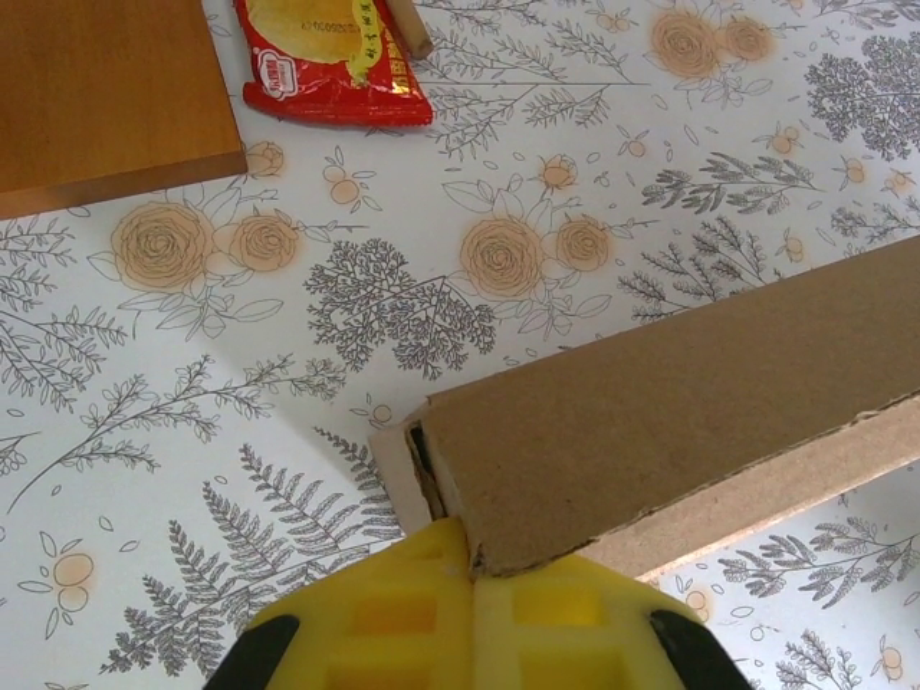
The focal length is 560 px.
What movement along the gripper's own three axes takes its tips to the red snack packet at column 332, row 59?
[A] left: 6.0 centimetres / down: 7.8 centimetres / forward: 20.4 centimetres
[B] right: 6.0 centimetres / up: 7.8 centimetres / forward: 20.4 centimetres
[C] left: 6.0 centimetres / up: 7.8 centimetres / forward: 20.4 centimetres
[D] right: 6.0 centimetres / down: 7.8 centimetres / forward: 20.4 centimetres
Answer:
[C] left: 6.0 centimetres / up: 7.8 centimetres / forward: 20.4 centimetres
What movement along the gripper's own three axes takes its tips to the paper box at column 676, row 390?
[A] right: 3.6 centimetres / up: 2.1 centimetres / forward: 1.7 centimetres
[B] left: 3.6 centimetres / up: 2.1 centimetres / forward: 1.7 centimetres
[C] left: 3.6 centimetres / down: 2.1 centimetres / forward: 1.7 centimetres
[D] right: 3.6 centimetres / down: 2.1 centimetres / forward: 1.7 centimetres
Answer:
[A] right: 3.6 centimetres / up: 2.1 centimetres / forward: 1.7 centimetres
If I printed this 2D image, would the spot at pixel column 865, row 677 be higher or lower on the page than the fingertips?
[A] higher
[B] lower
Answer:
[B] lower
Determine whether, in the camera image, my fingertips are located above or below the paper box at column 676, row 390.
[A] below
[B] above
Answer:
[A] below
